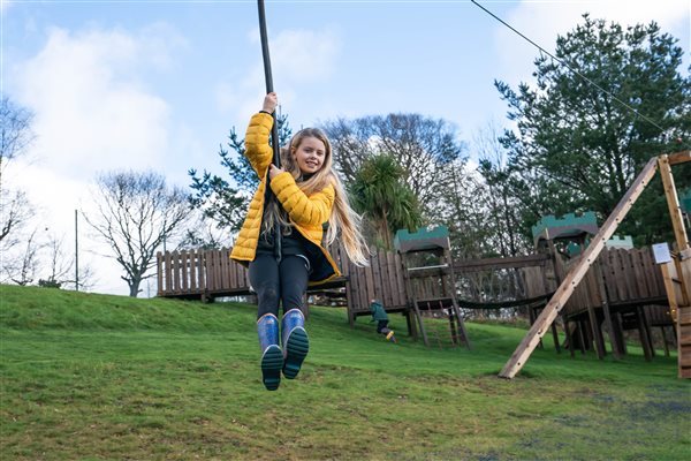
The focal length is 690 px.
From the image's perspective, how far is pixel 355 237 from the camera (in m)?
4.56

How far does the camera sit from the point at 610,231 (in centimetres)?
1462

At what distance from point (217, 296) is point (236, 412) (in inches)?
488

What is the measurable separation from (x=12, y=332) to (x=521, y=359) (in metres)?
10.4

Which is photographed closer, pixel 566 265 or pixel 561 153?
pixel 566 265

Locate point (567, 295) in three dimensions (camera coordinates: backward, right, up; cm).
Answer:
(-1414, 455, -134)

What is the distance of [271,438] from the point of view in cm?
891

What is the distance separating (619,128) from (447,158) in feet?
33.4

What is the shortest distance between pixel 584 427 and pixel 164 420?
19.0 feet

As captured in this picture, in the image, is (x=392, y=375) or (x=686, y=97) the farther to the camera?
(x=686, y=97)

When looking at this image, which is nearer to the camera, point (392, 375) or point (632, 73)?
point (392, 375)

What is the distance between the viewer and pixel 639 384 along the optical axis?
1331 centimetres

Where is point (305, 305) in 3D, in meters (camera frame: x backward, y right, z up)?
(-21.08, -1.22, -2.31)

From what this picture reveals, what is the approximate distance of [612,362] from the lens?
17797 mm

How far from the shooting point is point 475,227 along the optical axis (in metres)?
34.2

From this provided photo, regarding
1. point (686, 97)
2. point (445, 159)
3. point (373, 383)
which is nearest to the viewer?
point (373, 383)

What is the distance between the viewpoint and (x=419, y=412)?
10414 mm

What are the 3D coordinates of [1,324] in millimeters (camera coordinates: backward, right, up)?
(-14891, -7436, -2030)

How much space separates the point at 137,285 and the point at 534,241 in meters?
20.1

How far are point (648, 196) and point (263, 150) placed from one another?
23504 mm

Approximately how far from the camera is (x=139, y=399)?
1005 centimetres

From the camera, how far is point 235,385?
438 inches

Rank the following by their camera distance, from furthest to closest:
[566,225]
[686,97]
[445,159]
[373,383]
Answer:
1. [445,159]
2. [686,97]
3. [566,225]
4. [373,383]
